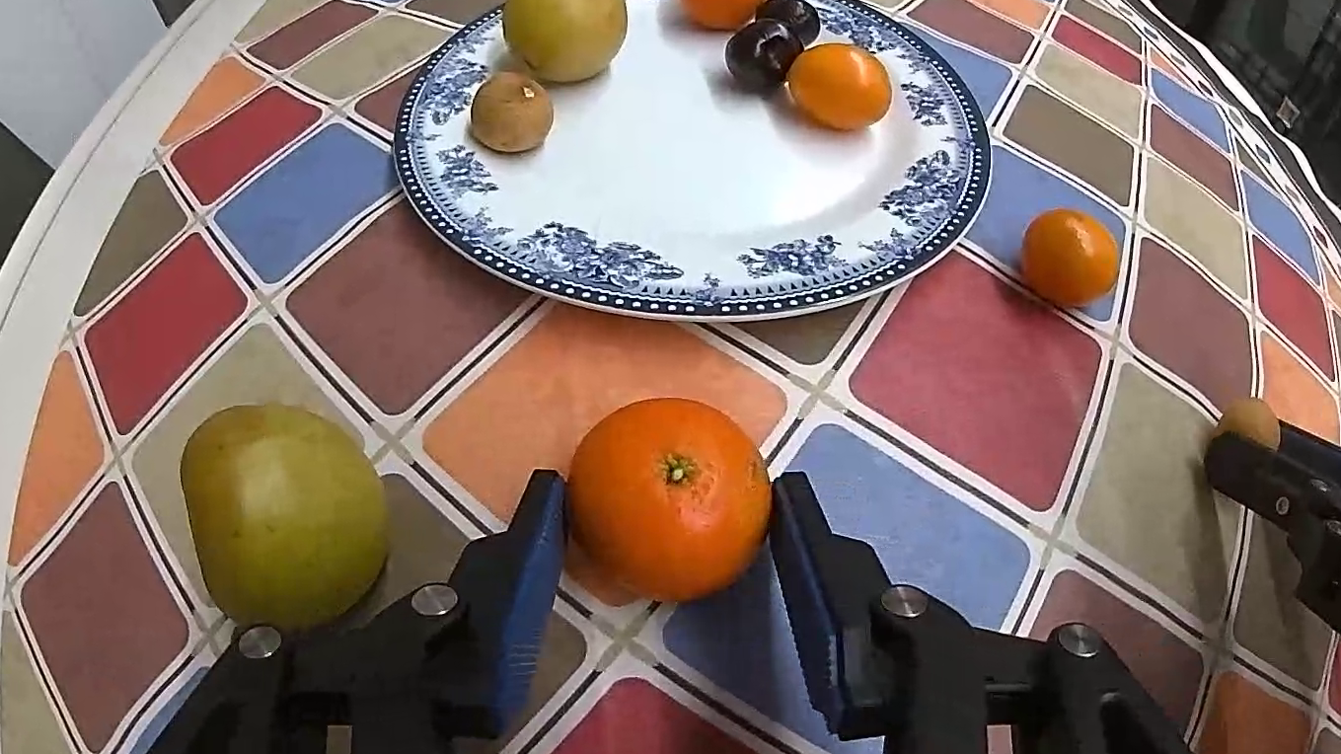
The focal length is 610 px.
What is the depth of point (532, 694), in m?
0.108
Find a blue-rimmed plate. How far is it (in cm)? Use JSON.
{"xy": [677, 294], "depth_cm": 15.0}
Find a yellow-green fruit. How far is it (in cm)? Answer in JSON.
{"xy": [567, 19], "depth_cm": 19.0}
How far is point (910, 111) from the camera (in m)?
0.205
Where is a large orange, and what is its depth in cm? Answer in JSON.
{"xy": [672, 524], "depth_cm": 9.7}
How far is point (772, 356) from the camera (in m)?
0.154
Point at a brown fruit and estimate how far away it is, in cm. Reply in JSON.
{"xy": [512, 113], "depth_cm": 18.3}
